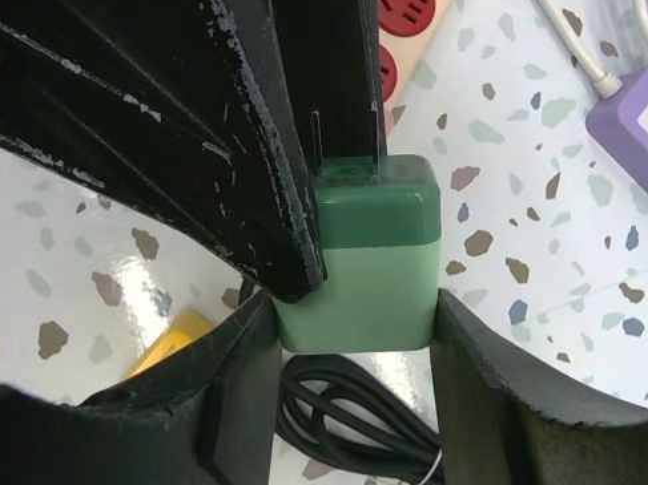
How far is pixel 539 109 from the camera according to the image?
1.029ft

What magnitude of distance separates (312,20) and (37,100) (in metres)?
0.06

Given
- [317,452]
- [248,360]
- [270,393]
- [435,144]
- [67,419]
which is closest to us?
[67,419]

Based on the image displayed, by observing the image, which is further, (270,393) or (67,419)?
(270,393)

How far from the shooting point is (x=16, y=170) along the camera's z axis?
0.28 m

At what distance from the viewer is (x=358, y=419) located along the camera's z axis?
0.919 ft

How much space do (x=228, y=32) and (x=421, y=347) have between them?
87 millimetres

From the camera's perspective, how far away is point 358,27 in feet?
0.38

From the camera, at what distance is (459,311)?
0.12 m

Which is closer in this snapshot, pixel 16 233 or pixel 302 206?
pixel 302 206

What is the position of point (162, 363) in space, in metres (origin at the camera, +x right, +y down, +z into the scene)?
(-0.028, 0.021, 0.094)

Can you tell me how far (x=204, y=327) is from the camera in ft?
0.95

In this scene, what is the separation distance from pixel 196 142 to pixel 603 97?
0.30m

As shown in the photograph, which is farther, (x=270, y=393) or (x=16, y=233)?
(x=16, y=233)

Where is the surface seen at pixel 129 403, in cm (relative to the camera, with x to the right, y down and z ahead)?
(-2.6, 2.2, 7.2)

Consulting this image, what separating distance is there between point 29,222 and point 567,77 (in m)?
0.32

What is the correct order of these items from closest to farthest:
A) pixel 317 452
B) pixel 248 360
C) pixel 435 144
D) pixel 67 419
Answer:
1. pixel 67 419
2. pixel 248 360
3. pixel 317 452
4. pixel 435 144

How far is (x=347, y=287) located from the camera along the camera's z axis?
12.2 cm

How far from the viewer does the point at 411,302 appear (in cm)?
12.3

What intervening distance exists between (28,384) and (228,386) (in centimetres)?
24.6

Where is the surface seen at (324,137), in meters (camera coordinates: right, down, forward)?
(0.000, -0.027, 0.134)

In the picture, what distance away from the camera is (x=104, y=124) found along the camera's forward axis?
102 mm
